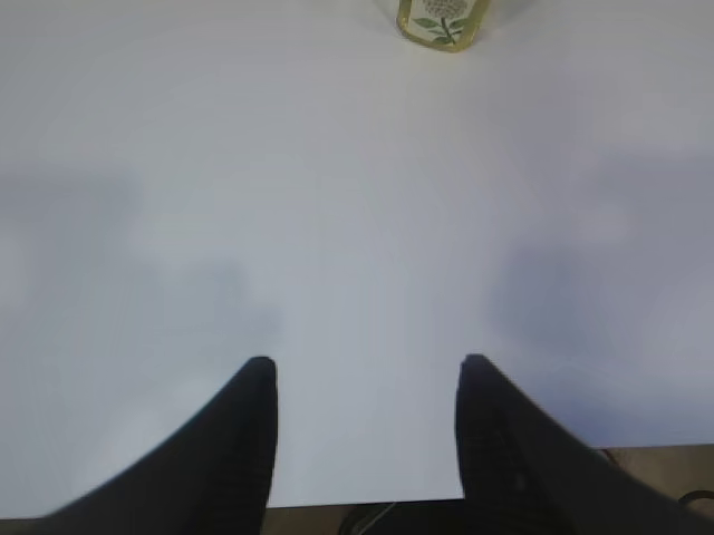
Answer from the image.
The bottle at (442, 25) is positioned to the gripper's right.
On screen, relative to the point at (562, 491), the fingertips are higher.
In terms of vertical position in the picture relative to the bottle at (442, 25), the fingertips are further down.
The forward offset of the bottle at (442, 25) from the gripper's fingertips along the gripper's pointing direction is 12.3 in.
